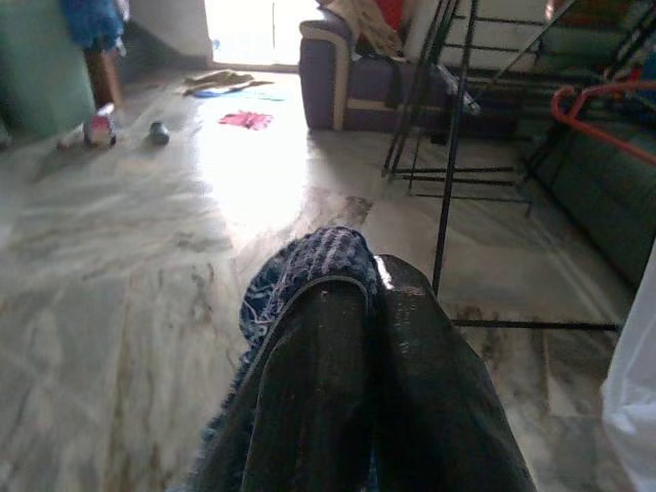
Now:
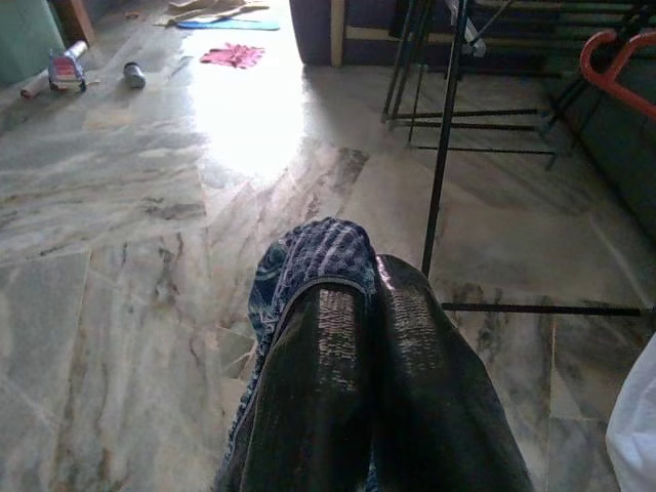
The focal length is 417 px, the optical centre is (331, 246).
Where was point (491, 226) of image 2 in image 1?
[483, 260]
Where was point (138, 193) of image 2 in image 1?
[170, 229]
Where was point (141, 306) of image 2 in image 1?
[180, 323]
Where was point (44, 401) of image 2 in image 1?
[95, 403]
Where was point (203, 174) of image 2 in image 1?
[227, 215]
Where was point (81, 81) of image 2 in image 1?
[112, 136]
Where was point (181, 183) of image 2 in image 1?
[208, 222]
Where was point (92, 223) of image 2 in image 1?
[129, 254]
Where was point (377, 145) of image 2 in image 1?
[379, 194]
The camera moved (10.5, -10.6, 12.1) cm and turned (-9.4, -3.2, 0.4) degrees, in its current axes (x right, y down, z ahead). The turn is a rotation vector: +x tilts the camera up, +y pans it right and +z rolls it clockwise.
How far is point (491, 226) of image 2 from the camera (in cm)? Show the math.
Match in image 1: (483, 260)
Lens distortion: small
Corrected for the turn = (483, 260) rotated by (9.4, 3.2, -0.4) degrees = (511, 190)
Disparity in y = 190 - 226 = -36 px
Pixels from centre = 190 - 246 = -56 px
Depth = (focal length × move down - pixels from centre × move ahead) / disparity = (417 × (-10.6) - (-56) × 12.1) / (-36) = (-4420.2 - (-677.6)) / (-36) = -3742.6 / (-36) = 104.0 cm
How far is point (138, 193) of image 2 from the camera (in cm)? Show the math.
Match in image 1: (170, 229)
Lens distortion: small
Corrected for the turn = (170, 229) rotated by (9.4, 3.2, -0.4) degrees = (193, 161)
Disparity in x = 193 - 138 = 55 px
Pixels from centre = 193 - 331 = -138 px
Depth = (focal length × move right - pixels from centre × move ahead) / disparity = (417 × 10.5 - (-138) × 12.1) / 55 = (4378.5 - (-1669.8)) / 55 = 6048.3 / 55 = 110.0 cm
